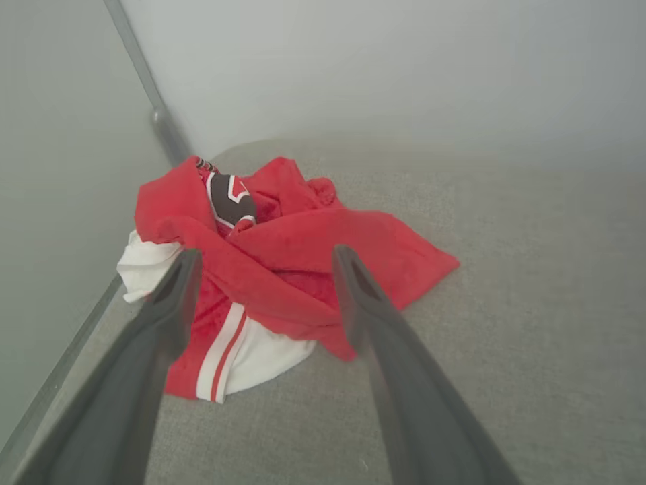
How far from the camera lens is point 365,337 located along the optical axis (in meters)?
0.078

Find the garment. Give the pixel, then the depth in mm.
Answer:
(390, 255), 240 mm

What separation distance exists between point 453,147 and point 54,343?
67.0cm

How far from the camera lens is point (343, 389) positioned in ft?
0.682

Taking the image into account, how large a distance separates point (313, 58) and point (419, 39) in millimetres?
143

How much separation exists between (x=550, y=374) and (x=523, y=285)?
0.202 feet

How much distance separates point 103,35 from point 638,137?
2.473ft

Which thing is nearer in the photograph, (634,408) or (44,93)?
(634,408)

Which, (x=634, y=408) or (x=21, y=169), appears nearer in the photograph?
(x=634, y=408)

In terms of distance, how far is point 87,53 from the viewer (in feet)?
1.365

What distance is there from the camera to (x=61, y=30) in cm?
37.4

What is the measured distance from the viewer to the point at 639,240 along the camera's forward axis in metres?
0.269

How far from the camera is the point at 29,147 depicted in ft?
1.189

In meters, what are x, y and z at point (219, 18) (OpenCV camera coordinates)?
(-0.147, -0.323, 0.445)

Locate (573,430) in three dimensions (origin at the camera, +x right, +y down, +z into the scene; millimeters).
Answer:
(134, 101, 189)

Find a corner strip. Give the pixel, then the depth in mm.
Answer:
[144,70], 522 mm

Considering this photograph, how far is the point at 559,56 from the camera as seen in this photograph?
1.314ft

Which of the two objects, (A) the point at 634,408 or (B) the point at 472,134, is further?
(B) the point at 472,134

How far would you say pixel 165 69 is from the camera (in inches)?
20.88
